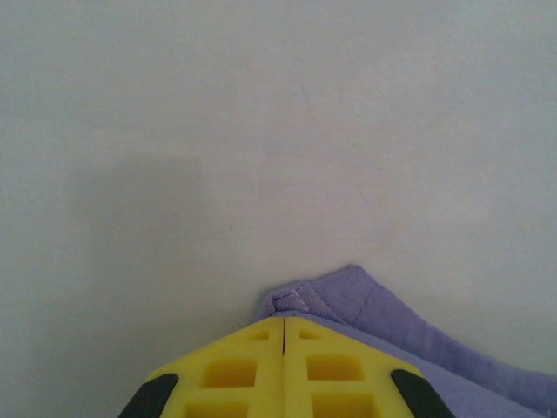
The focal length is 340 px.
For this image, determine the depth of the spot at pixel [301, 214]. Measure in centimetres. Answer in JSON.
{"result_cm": 10.2}
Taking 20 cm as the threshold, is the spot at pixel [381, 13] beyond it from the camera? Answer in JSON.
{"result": false}
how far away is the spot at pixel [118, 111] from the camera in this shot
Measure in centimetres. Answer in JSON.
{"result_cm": 8.4}
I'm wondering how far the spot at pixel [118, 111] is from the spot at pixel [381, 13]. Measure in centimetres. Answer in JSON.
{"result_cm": 8.7}
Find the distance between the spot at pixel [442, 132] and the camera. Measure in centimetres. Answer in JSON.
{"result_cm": 12.1}
